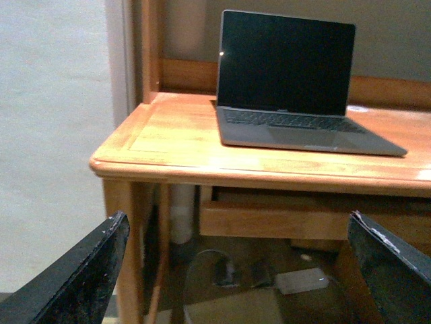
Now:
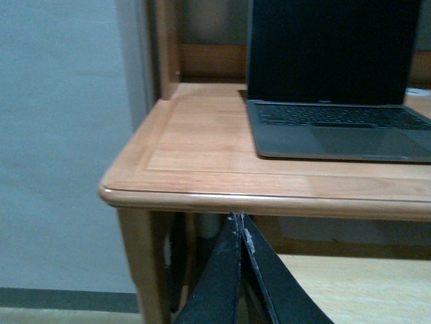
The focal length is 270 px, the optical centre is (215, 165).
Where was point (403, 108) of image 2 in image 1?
[343, 118]
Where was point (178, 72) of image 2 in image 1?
[157, 82]
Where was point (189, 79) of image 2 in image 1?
[167, 89]
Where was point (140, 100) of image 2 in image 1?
[122, 104]
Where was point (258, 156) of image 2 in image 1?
[223, 145]
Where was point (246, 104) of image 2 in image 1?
[216, 109]
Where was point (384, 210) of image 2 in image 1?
[316, 181]
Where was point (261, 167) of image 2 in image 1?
[224, 151]
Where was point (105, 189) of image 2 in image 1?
[95, 161]
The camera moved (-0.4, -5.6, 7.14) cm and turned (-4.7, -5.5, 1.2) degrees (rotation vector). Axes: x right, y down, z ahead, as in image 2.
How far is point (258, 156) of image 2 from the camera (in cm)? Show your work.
Same point in image 1: (223, 145)
Lens distortion: small
With the camera's turn undone = (223, 145) rotated by (4.7, 5.5, -1.2) degrees = (249, 122)
Shift in y = 122 - 156 = -34 px
Pixels from centre = 122 - 165 = -43 px
Depth = (focal length · move down - pixels from centre · move ahead) / shift = (270 · (-5.6) - (-43) · 7.14) / (-34) = (-1512 - (-307.02)) / (-34) = -1204.98 / (-34) = 35.4 cm
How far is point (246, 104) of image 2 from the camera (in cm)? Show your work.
Same point in image 1: (216, 109)
Lens distortion: small
With the camera's turn undone = (216, 109) rotated by (4.7, 5.5, -1.2) degrees = (241, 85)
Shift in y = 85 - 104 = -19 px
Pixels from centre = 85 - 165 = -80 px
Depth = (focal length · move down - pixels from centre · move ahead) / shift = (270 · (-5.6) - (-80) · 7.14) / (-19) = (-1512 - (-571.2)) / (-19) = -940.8 / (-19) = 49.5 cm
